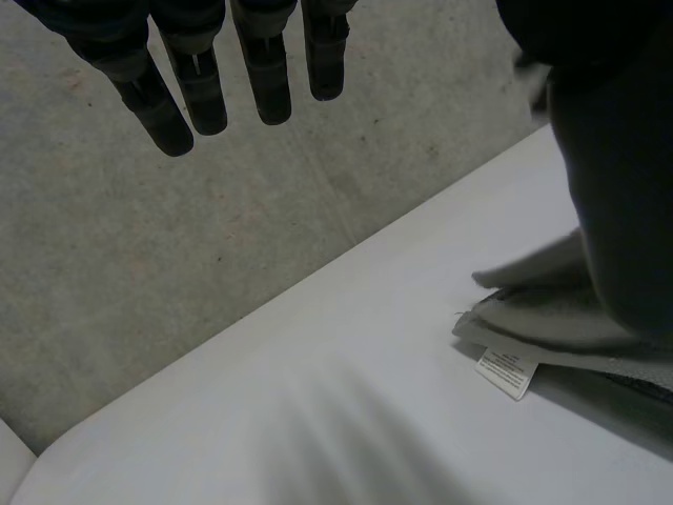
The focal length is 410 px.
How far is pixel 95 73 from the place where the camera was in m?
0.556

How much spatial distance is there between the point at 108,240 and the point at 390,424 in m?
0.494

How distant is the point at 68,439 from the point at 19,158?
1.256 ft

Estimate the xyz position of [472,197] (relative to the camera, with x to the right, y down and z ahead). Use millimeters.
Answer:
(210, -91, 641)

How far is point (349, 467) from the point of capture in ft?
0.853

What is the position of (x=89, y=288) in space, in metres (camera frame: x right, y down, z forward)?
(-0.352, 0.047, 0.583)

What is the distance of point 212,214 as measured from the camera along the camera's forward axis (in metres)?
0.631

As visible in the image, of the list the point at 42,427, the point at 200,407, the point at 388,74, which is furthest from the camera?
the point at 388,74

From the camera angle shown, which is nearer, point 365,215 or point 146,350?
point 146,350

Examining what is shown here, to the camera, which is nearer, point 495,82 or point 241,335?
point 241,335

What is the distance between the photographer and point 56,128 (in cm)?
54.9

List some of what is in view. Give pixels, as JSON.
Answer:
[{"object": "towel", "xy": [548, 305]}, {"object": "white label", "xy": [506, 370]}]

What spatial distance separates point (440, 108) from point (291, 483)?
67.1 cm

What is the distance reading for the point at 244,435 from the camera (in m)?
0.351

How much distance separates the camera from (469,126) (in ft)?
2.544

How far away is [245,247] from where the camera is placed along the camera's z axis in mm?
654

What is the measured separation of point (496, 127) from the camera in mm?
796

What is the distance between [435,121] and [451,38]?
0.499 ft
